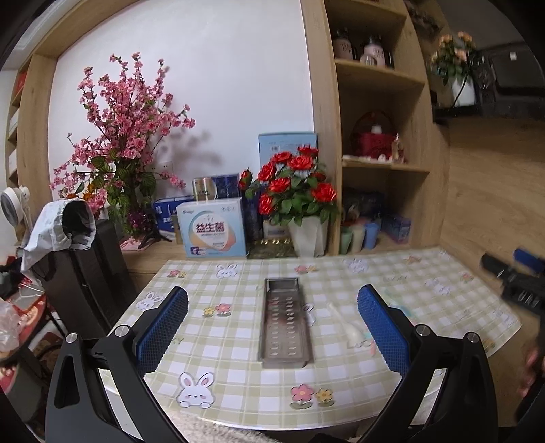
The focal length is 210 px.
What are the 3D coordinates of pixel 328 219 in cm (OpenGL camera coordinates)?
(22.0, 2.8, -78.2)

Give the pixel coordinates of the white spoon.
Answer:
(347, 323)

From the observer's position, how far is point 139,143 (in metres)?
0.580

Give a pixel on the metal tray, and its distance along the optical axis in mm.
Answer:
(284,327), 457 mm

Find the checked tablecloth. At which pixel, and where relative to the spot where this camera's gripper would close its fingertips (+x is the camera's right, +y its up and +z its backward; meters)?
(218,340), offset (-0.121, -0.227, -0.289)

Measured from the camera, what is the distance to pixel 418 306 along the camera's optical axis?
44.7 cm

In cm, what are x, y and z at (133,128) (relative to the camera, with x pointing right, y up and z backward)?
(-60.5, 43.0, -70.0)

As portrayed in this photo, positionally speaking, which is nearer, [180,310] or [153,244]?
[180,310]

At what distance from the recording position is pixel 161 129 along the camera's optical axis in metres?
0.818

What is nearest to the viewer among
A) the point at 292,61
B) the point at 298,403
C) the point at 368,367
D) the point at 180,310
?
the point at 180,310

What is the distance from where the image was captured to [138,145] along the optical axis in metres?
0.580

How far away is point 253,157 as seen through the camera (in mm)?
1017

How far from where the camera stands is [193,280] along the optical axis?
0.662 meters

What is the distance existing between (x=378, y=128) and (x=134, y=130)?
1.110m

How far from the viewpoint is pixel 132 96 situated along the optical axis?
712mm

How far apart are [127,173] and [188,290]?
680 mm

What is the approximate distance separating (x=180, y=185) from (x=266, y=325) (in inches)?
30.02

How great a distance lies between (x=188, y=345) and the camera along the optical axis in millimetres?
401

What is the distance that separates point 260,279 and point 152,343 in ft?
1.975

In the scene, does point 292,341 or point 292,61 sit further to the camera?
point 292,61
